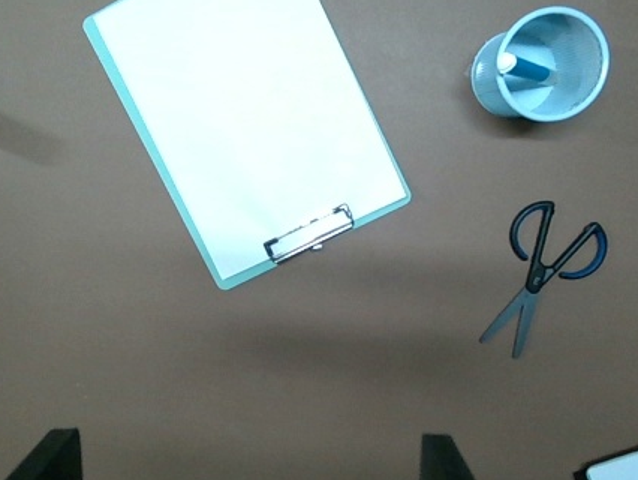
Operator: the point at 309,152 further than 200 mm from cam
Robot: yes
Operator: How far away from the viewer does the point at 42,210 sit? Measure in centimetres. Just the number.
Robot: 60.4
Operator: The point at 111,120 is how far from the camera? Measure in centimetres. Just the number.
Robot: 58.6
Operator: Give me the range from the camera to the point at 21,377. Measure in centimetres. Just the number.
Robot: 63.5
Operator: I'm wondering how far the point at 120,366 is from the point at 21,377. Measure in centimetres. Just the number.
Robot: 11.7
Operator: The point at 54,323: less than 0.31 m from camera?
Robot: no
